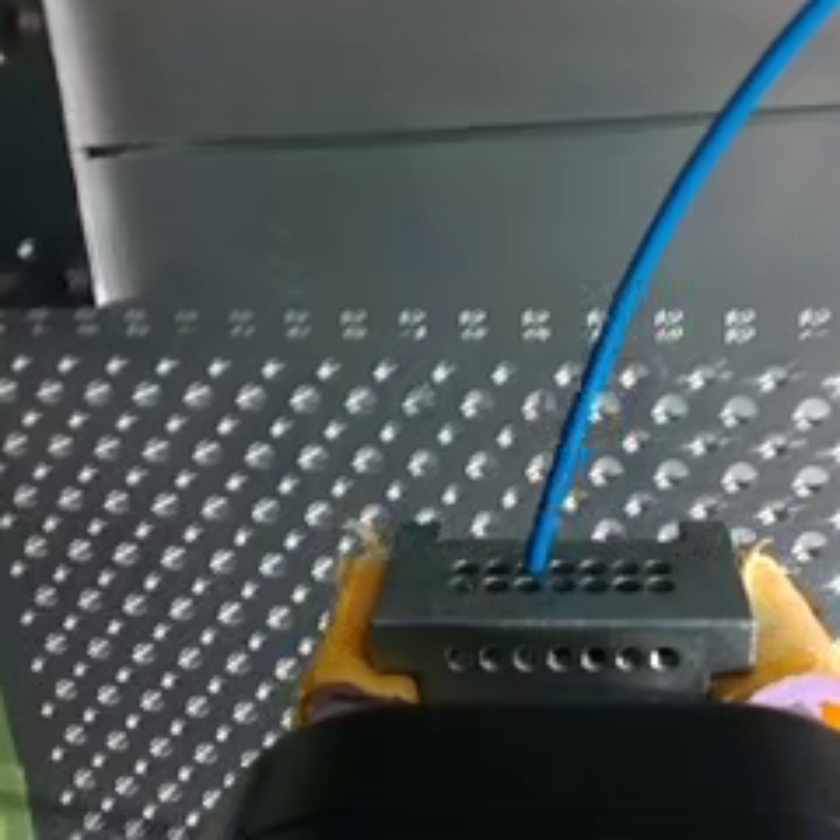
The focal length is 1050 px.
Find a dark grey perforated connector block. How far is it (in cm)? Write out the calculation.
Position in the image: (617, 628)
Edge pixels: (376, 614), (750, 614)
Span in pixels = 750 - 376 = 374 px
True span ≈ 4.2 cm
Distance from the camera = focal length · true span / span in pixels = 1050 · 4.2 / 374 = 11.8 cm
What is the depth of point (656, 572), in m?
0.127
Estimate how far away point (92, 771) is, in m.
0.420
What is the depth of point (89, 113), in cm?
33.4
